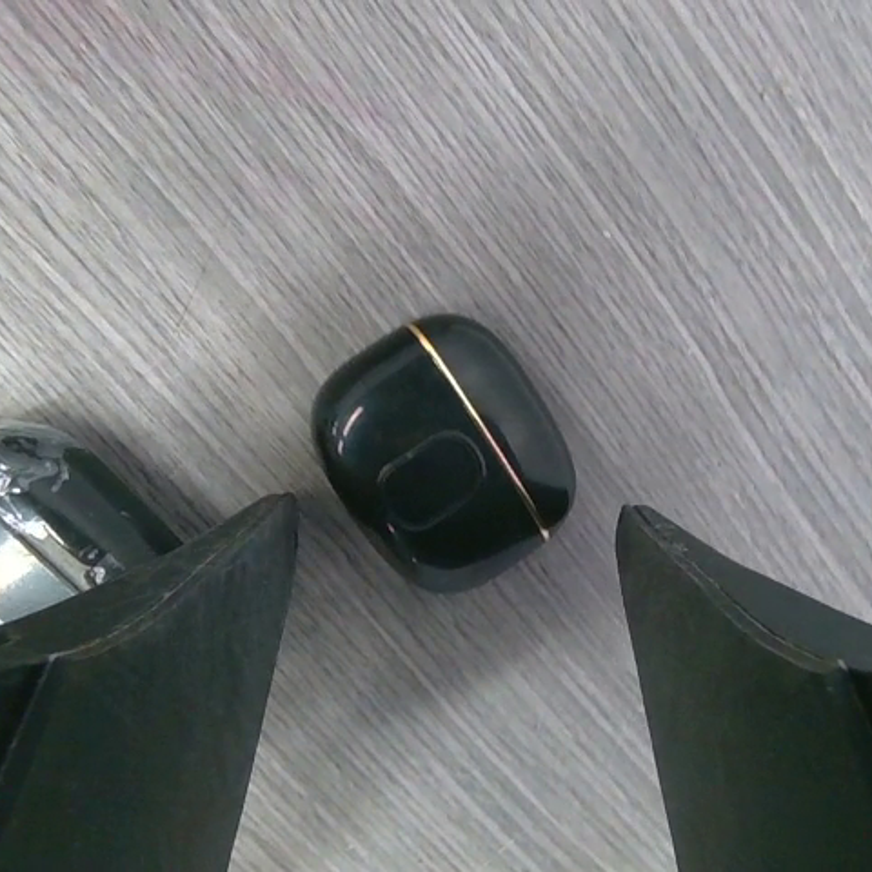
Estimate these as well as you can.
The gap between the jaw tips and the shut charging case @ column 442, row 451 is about 2.5cm.
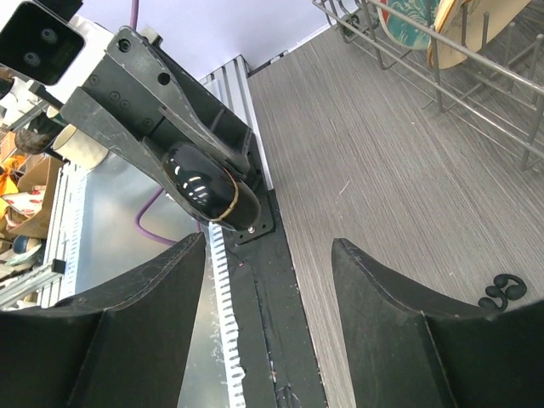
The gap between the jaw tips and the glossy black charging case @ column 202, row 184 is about 3.9cm.
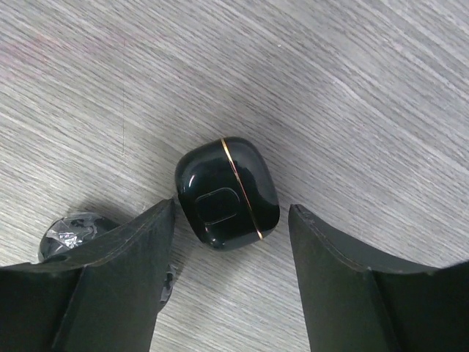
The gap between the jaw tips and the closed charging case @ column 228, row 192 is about 2.3cm.
